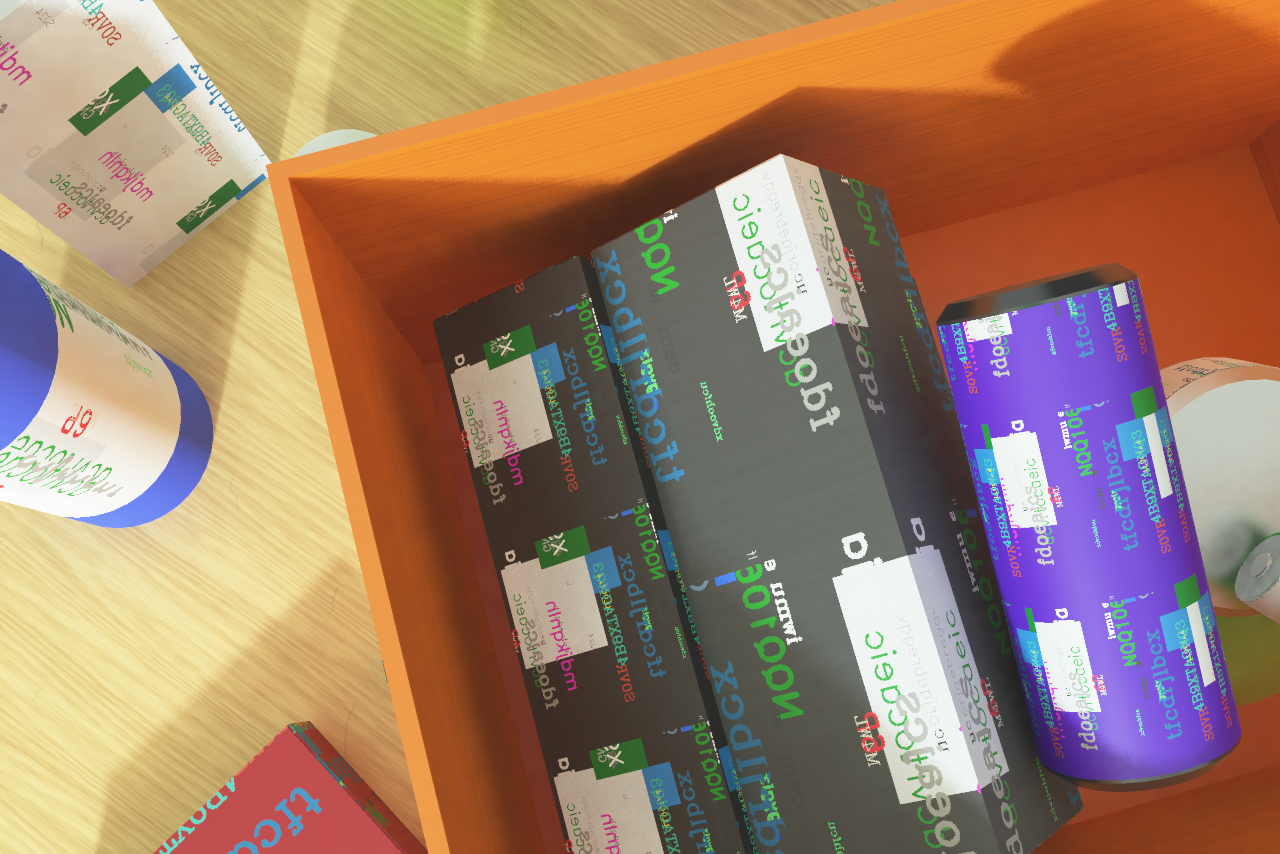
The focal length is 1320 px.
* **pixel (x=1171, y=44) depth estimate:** 430 mm
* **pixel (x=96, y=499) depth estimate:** 490 mm
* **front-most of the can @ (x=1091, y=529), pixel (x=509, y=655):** The can @ (x=1091, y=529)
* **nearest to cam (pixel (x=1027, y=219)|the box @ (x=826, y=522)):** The box @ (x=826, y=522)
